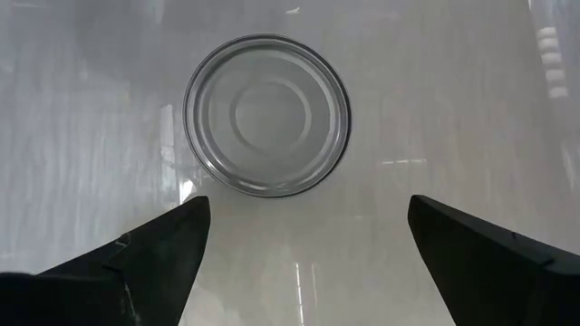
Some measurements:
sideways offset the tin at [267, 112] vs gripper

1.0 in to the left

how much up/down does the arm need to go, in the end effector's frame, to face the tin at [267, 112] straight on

0.8 in up

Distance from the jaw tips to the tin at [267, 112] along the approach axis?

3.7 in

